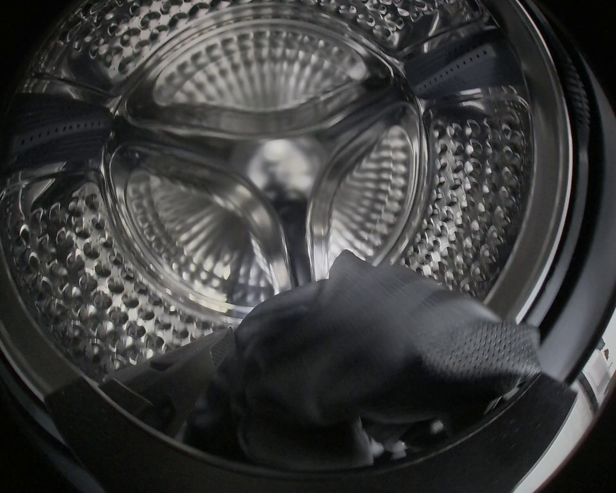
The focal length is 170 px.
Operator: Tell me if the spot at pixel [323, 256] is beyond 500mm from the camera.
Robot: no
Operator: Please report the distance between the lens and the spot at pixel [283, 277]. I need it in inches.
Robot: 9.7
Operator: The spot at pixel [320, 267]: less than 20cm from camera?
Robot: no
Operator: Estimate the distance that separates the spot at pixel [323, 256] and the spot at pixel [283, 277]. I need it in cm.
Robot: 6.7
